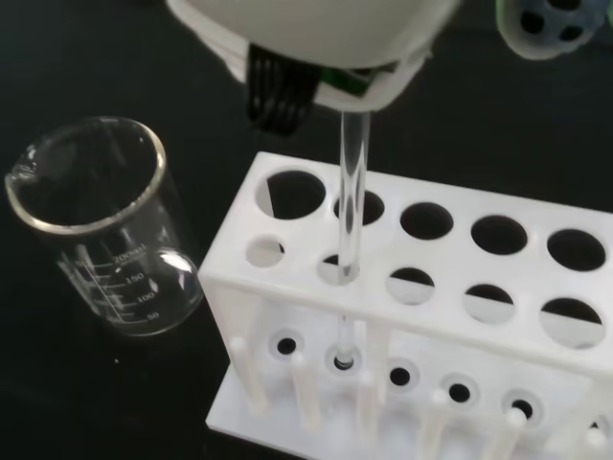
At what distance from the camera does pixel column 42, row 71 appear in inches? ~18.1 inches
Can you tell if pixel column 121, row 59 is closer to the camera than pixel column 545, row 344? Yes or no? No
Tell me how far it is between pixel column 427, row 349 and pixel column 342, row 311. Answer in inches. ~3.7 inches
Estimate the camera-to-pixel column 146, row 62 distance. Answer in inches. ~18.0 inches
